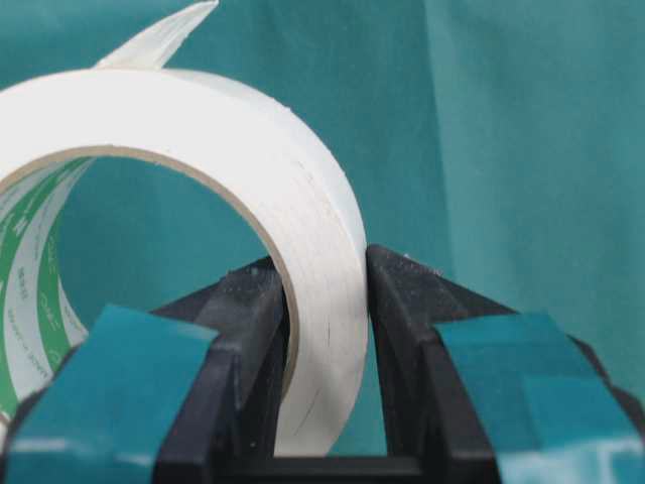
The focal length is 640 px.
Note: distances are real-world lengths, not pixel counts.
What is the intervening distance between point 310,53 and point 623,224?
165mm

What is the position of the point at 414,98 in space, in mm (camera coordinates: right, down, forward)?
(48, -64, 295)

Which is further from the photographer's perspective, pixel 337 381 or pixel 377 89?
pixel 377 89

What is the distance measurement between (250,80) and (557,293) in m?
0.174

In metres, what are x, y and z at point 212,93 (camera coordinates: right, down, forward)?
(-0.018, -0.027, 0.118)

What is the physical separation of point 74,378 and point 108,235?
0.772ft

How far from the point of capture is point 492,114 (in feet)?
0.966

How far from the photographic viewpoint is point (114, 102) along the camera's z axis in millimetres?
118

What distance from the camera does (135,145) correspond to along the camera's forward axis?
0.397 feet

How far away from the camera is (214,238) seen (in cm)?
30.0

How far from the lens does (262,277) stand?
0.124 meters

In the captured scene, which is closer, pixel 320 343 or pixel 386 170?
pixel 320 343

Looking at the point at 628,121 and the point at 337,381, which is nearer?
the point at 337,381

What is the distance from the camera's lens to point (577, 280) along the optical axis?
29.8 centimetres

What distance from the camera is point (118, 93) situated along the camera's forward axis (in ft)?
0.386

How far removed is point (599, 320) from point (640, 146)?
8.3 centimetres

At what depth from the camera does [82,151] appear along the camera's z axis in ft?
0.399

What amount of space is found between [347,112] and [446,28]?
0.059 m

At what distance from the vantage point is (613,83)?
29.4cm

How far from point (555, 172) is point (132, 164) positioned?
0.196 m

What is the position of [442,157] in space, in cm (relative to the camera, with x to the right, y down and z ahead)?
(6.1, -3.7, 29.6)
